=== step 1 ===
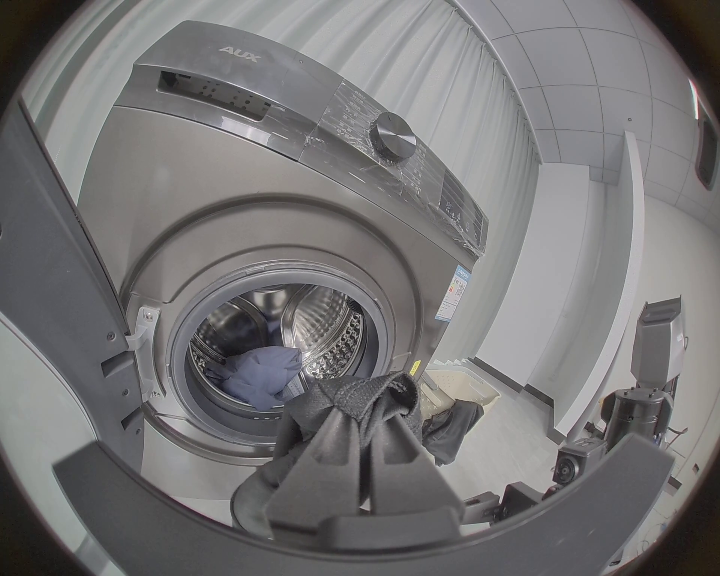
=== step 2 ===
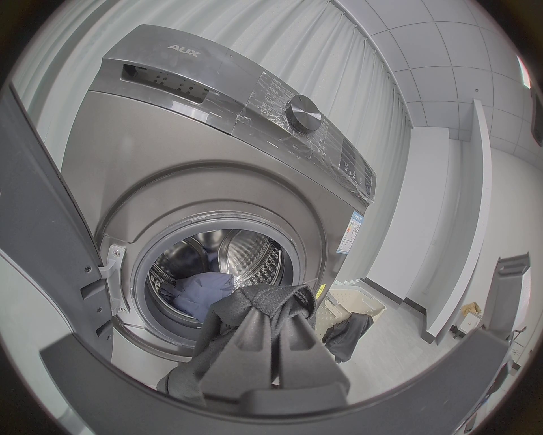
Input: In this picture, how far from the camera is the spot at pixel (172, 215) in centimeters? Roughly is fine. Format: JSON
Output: {"estimate_cm": 17}
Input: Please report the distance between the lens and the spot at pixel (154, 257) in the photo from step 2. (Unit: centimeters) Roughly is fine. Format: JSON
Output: {"estimate_cm": 16}
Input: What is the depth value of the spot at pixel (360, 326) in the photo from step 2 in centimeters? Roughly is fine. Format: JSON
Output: {"estimate_cm": 47}
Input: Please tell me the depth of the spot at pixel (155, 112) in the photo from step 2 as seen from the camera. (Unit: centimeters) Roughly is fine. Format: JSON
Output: {"estimate_cm": 12}
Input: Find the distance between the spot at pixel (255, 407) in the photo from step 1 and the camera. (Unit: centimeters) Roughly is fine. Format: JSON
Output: {"estimate_cm": 30}
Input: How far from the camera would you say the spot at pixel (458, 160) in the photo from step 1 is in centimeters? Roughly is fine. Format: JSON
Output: {"estimate_cm": 97}
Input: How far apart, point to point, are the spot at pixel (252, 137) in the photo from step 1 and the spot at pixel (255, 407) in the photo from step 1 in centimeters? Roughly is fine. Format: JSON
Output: {"estimate_cm": 41}
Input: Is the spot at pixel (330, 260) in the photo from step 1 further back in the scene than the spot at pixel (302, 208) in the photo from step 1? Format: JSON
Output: {"estimate": true}
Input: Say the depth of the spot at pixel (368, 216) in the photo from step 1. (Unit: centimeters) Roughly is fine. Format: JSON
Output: {"estimate_cm": 22}
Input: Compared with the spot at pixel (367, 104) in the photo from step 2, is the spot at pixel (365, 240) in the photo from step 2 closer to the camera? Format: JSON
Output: {"estimate": false}
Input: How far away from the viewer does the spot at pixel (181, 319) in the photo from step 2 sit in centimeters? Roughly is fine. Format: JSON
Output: {"estimate_cm": 27}
